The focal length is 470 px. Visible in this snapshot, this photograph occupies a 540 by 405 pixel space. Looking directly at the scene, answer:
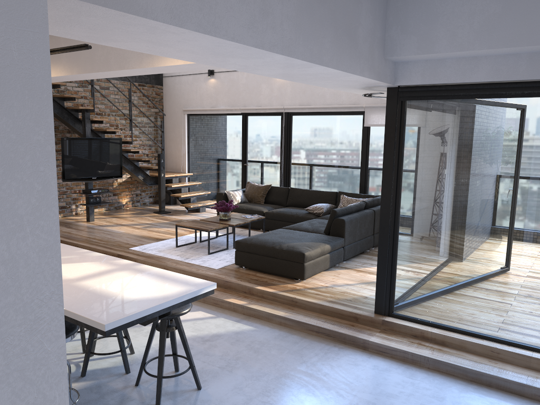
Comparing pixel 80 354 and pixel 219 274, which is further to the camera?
pixel 219 274

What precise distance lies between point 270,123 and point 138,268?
6.36 m

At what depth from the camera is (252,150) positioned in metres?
9.48

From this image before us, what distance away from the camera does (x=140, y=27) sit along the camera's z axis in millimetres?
1898

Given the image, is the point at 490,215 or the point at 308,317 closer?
the point at 490,215

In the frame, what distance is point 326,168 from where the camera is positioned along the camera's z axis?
857cm

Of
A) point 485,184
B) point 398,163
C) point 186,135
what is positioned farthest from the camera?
point 186,135

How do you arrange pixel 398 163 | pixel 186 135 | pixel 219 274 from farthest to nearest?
pixel 186 135 → pixel 219 274 → pixel 398 163

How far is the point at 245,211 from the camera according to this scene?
8091mm

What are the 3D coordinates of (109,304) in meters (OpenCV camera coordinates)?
(-0.87, 0.51, 2.54)

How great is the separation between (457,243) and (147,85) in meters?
8.19

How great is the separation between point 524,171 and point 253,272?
313cm

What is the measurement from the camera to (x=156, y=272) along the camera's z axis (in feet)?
10.3

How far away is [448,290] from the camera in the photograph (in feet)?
13.1

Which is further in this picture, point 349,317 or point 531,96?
point 349,317

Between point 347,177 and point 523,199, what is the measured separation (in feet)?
15.8

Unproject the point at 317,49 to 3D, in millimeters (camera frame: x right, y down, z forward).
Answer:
(281, -952, 2785)

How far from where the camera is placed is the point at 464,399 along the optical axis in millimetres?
3321

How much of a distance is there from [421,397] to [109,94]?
7225 millimetres

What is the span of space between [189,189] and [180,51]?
27.1 feet

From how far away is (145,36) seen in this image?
81.6 inches

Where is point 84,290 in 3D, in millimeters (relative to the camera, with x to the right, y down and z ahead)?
(-1088, 476, 2744)

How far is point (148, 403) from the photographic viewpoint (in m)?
3.20
